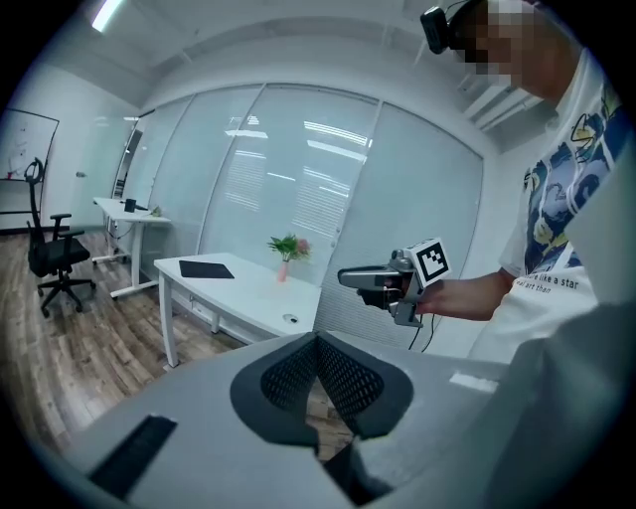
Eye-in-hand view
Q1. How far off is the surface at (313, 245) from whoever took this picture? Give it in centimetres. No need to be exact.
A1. Depth: 109 centimetres.

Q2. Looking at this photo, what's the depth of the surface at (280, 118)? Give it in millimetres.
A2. 1021 millimetres or so.

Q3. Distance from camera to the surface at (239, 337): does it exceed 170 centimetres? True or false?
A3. False

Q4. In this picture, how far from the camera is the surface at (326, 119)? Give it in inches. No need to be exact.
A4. Depth: 39 inches.

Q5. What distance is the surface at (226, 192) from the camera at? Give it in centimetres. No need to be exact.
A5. About 111 centimetres from the camera.

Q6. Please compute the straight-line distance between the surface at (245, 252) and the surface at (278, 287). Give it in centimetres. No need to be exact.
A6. Around 51 centimetres, point to point.

